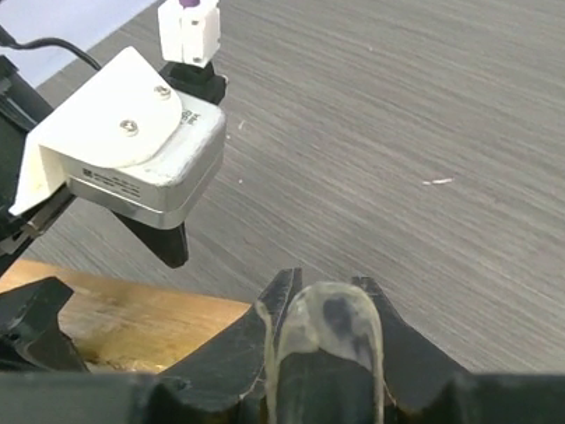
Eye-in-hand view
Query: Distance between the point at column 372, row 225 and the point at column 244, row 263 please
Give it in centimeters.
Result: 9.9 cm
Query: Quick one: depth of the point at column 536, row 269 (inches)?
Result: 13.8 in
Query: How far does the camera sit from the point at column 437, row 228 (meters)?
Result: 0.388 m
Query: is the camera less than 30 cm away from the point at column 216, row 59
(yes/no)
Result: no
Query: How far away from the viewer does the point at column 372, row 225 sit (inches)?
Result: 15.9 in
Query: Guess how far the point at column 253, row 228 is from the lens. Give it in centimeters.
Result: 42.8 cm
